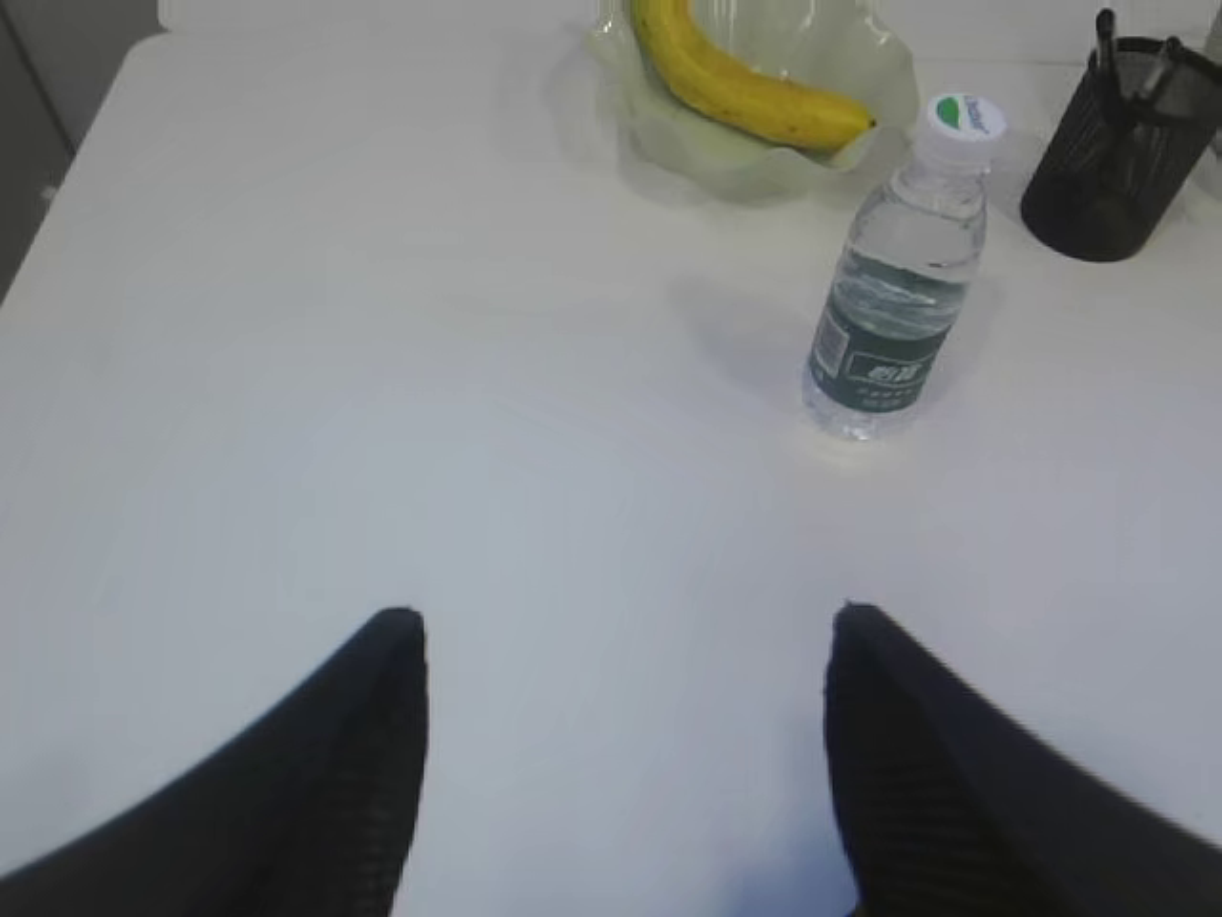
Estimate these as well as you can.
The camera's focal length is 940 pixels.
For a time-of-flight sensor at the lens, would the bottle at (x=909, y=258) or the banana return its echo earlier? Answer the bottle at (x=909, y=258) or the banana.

The bottle

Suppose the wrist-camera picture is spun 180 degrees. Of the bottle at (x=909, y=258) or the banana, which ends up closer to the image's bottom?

The banana

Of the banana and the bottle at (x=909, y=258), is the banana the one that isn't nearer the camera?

Yes

